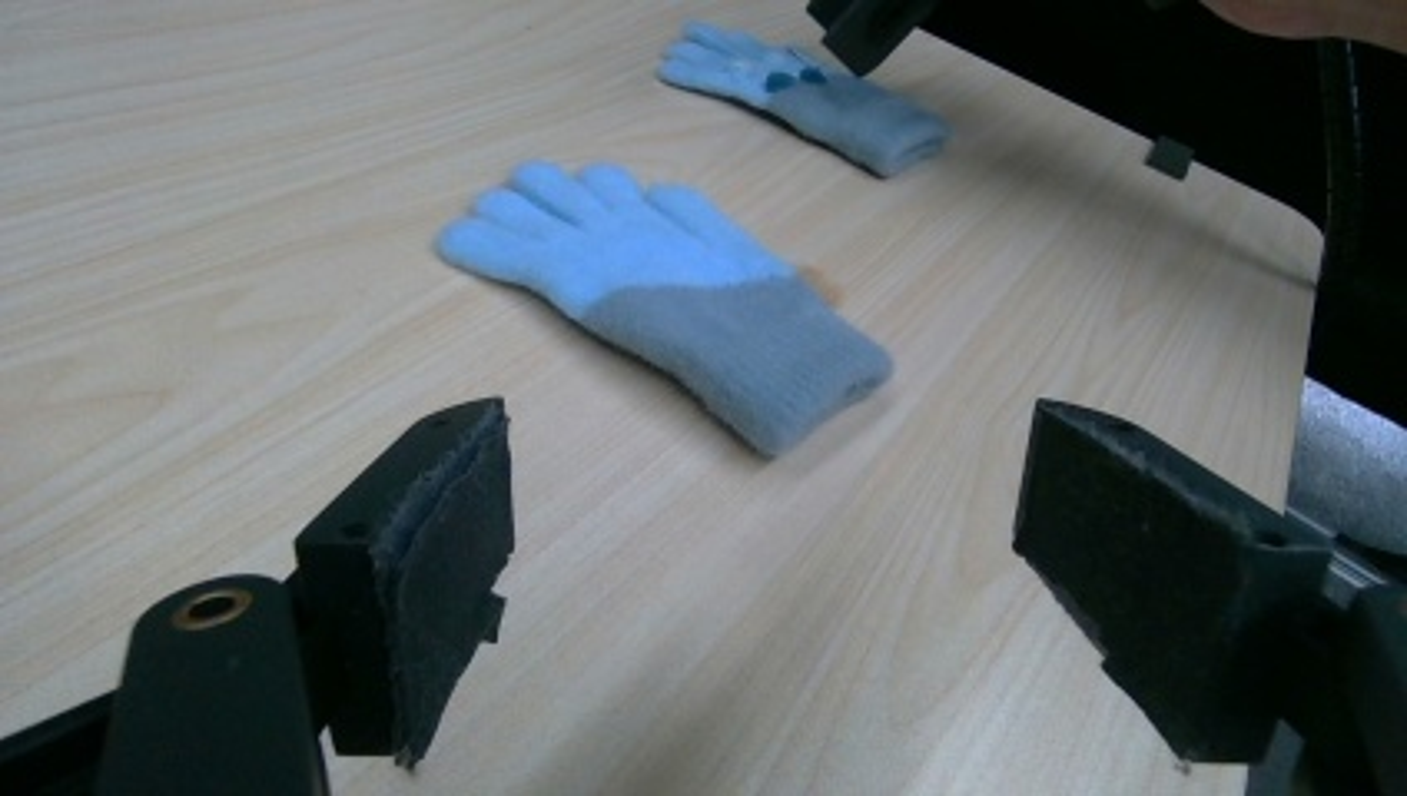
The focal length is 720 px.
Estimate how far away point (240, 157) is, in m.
0.224
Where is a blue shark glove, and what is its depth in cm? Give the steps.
Position in the image: (834, 107)
Edge pixels: (677, 41), (932, 153)
Size in the image = √((932 - 677)² + (153 - 41)²) = 279 px
Real size ≈ 13.1 cm
Distance from the camera = focal length × real size / size in the image = 720 × 13.1 / 279 = 33.8 cm
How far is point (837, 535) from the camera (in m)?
0.176
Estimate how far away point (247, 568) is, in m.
0.140
